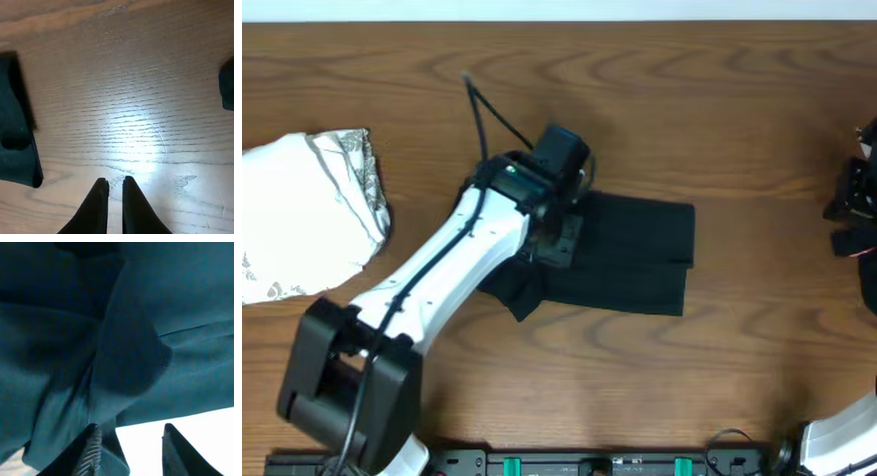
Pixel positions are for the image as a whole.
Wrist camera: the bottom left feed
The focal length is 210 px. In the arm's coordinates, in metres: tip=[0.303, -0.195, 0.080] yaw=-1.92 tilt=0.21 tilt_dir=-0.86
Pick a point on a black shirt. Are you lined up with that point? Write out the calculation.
Black shirt: pixel (112, 326)
Spot straight below the gripper: (116, 377)
Offset right in the image ≈ -0.002 m
Offset up in the image ≈ 0.039 m
Image right, in the arm's axes = (cos(yaw), sin(yaw)) = (cos(-1.92), sin(-1.92)) = (-0.342, -0.940)
Image up, in the arm's axes = (-sin(yaw), cos(yaw)) = (0.940, -0.342)
Move = offset right × image right + offset up × image up = -0.002 × (-0.342, -0.940) + 0.039 × (0.940, -0.342) = (0.037, -0.011) m
Target = tip + move = (0.303, -0.195) + (0.037, -0.011) = (0.340, -0.206) m
Distance to move = √(0.037² + (-0.011)²) = 0.039 m
Lined up (within 0.02 m)? 0.039 ≥ 0.02, so no
